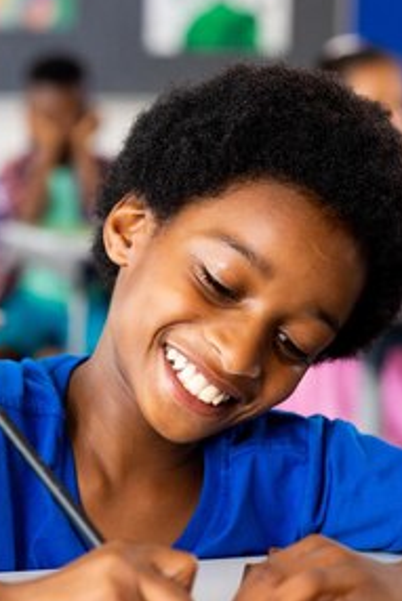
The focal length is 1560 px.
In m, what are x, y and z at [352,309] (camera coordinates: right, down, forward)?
(0.11, 0.01, 1.14)

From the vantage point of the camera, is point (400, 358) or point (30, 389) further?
point (400, 358)

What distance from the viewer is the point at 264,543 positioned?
1178 mm

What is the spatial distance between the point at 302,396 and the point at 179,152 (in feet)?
5.54

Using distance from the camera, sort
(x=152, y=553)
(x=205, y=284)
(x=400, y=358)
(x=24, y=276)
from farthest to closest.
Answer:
1. (x=24, y=276)
2. (x=400, y=358)
3. (x=205, y=284)
4. (x=152, y=553)

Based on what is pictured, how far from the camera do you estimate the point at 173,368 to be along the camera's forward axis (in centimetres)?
107

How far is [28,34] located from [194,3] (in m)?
0.67

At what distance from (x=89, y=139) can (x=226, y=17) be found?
5.56ft

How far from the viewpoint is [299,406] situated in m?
2.72

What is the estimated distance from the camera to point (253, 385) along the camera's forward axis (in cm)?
104

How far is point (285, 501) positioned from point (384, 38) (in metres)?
5.35

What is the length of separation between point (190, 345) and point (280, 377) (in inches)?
2.5

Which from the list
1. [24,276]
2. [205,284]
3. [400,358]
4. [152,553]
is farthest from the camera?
[24,276]

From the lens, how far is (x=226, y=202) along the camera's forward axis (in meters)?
1.07

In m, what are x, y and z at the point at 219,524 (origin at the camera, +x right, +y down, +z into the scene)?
(0.01, 0.16, 1.15)

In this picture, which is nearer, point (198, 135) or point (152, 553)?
point (152, 553)

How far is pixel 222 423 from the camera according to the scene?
3.52 ft

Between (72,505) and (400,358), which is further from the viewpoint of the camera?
(400,358)

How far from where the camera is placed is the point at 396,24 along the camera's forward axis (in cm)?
634

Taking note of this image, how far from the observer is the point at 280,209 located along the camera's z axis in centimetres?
104

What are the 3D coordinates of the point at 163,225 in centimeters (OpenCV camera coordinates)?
(-3, -5, 112)

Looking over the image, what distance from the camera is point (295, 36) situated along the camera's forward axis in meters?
6.23

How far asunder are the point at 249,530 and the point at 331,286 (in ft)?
0.73
